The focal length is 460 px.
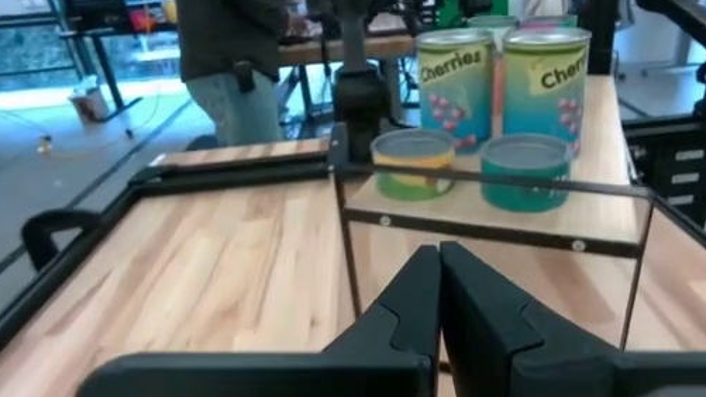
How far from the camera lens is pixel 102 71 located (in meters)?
4.095

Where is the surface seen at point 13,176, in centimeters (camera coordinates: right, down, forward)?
(-211.7, -14.0, 303.0)

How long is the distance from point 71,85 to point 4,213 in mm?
2088

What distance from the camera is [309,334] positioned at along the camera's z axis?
1.416ft

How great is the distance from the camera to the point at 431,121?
0.390m

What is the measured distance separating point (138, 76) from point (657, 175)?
14.022ft

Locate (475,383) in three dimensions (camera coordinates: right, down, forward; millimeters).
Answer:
(20, 30, 74)

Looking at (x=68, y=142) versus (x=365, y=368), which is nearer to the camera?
(x=365, y=368)

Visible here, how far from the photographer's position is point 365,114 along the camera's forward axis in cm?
69.5

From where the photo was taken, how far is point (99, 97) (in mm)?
3819

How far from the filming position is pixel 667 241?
483 millimetres

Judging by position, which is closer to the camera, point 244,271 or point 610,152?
point 610,152

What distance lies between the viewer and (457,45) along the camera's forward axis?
350mm

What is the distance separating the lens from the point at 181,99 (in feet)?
13.630

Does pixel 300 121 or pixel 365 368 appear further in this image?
pixel 300 121

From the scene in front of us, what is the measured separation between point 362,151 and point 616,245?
486mm

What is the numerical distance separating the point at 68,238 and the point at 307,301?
377 mm

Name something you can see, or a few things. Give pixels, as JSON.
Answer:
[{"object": "person", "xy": [227, 23]}]
